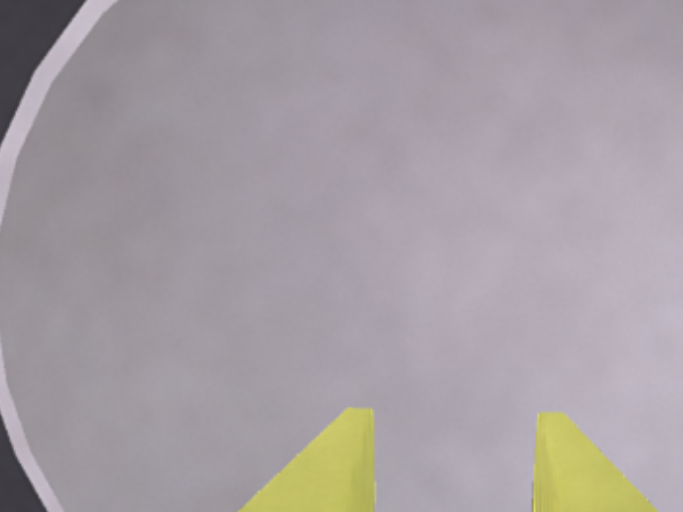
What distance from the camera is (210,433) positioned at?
0.717 feet

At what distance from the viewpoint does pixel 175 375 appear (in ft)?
0.705

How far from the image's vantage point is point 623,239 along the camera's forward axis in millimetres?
213

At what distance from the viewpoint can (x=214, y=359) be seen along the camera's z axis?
8.70 inches

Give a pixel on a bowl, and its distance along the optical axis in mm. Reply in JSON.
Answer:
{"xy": [466, 233], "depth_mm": 219}

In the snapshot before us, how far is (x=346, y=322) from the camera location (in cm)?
23.1
